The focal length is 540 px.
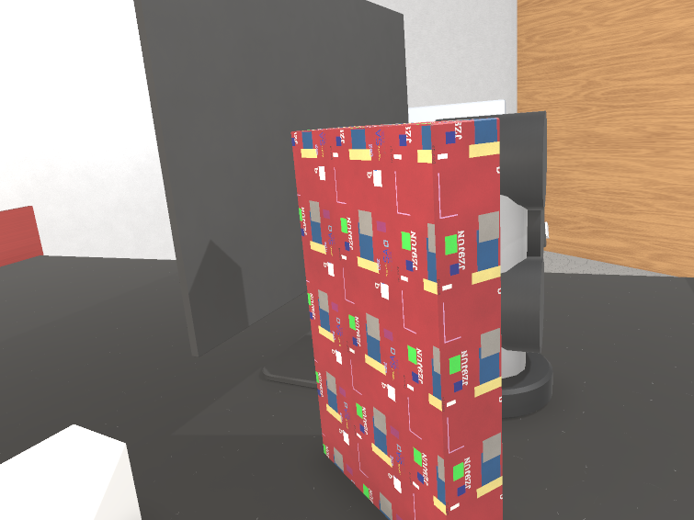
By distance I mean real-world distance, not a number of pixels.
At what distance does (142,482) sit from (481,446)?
342 mm

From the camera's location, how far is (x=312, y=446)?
56.3 cm

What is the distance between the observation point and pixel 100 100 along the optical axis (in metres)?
2.59

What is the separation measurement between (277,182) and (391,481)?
32.9cm

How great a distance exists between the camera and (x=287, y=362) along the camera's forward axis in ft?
2.44

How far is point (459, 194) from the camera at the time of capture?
326 mm

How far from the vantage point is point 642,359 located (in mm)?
689

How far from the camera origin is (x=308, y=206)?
0.47 metres

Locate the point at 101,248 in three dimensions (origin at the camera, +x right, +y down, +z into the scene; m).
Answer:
(-1.239, -0.058, 2.708)

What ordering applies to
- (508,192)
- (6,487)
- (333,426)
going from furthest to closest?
(508,192)
(333,426)
(6,487)

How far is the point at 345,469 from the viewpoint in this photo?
510mm

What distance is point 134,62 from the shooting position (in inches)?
103.74

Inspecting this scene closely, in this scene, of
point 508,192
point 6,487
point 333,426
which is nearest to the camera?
point 6,487

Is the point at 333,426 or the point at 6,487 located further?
the point at 333,426

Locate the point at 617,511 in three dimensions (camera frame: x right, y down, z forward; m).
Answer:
(0.222, 0.206, 0.441)

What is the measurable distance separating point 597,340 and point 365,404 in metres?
0.46

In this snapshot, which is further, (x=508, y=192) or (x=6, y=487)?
(x=508, y=192)

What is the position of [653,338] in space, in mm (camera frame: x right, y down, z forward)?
(426, 109, 746)

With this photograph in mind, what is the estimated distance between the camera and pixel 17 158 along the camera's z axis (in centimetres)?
245.4

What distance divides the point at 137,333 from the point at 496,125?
2.560ft

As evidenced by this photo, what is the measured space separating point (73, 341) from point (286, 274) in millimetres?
511

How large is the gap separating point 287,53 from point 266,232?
204 millimetres
